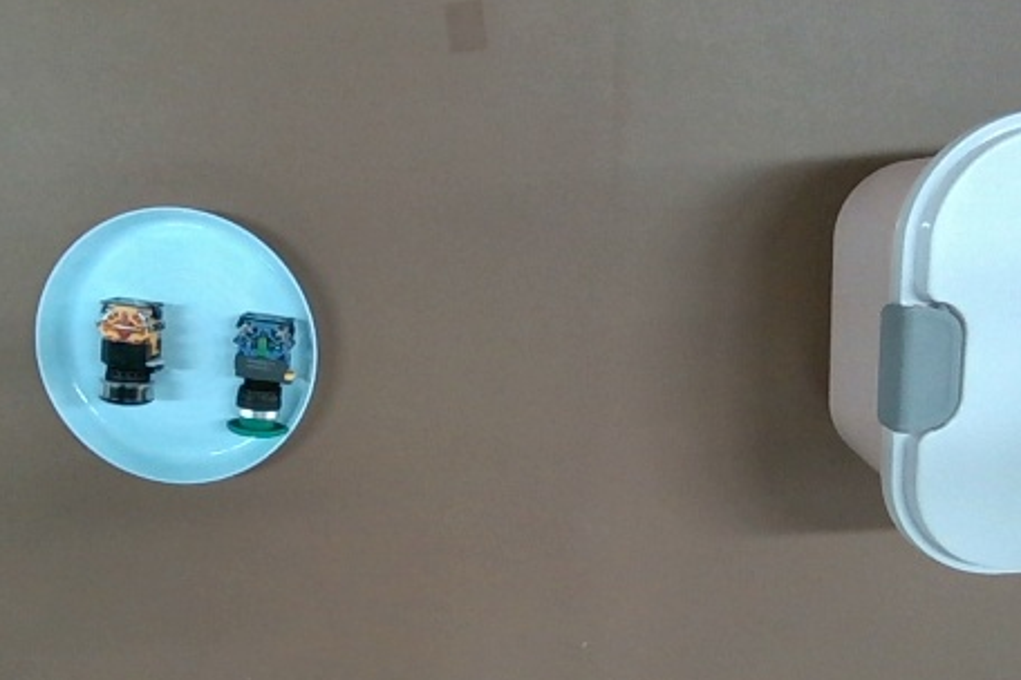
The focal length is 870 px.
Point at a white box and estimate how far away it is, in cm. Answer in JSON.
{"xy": [1015, 352], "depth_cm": 40.8}
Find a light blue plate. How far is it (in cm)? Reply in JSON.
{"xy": [178, 455], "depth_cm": 59.8}
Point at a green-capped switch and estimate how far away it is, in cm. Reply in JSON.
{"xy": [265, 372], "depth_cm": 55.6}
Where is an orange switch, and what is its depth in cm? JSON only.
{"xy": [126, 352], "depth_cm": 55.3}
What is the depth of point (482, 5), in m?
0.530
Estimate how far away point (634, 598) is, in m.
0.620
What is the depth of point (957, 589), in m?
0.613
